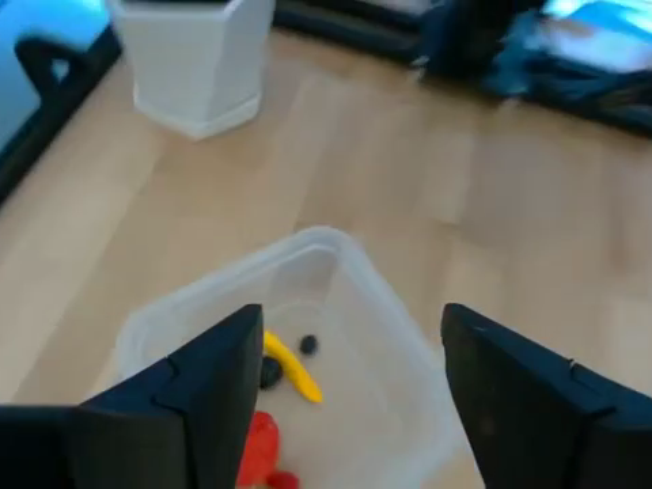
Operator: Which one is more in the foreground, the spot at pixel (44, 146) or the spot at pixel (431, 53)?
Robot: That's the spot at pixel (44, 146).
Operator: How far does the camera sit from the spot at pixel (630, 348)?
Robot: Looks like 367mm.
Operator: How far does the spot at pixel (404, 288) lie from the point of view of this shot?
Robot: Depth: 362mm.
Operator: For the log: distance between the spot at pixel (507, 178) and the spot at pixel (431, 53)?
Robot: Somewhere around 153mm.
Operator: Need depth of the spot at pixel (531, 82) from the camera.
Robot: 478mm from the camera.
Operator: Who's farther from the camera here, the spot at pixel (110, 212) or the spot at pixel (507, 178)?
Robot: That would be the spot at pixel (507, 178).
